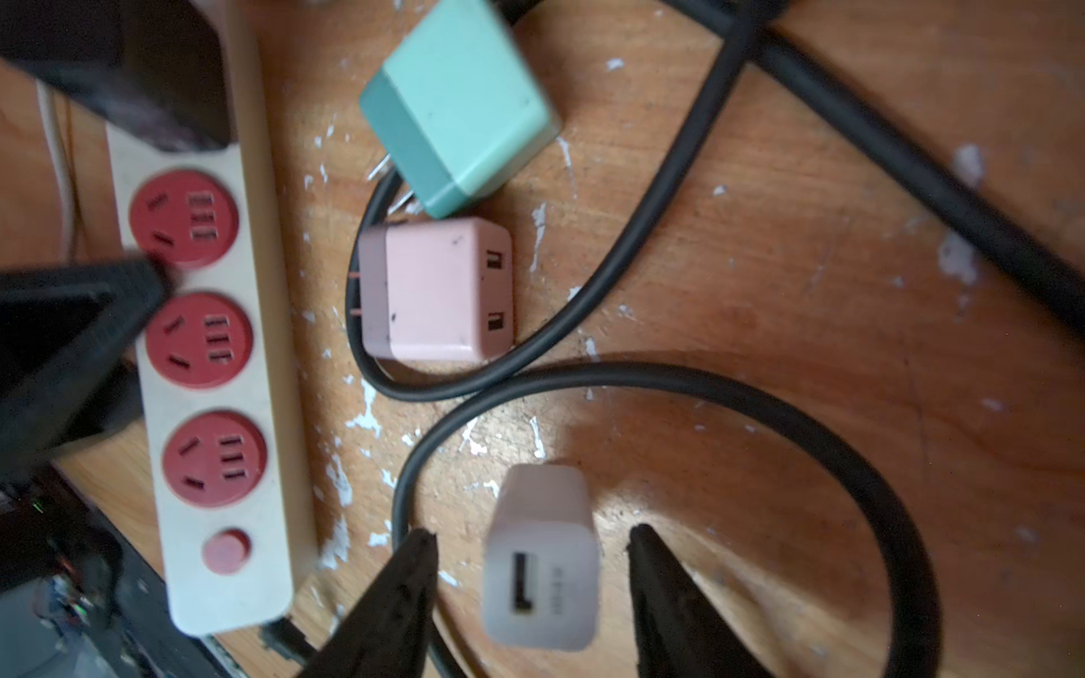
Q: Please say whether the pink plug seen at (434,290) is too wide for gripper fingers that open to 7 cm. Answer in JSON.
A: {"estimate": false}
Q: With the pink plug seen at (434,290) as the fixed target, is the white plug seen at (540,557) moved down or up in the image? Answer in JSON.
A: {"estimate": "up"}
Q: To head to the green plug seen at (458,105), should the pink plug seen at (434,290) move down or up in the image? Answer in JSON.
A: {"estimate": "up"}
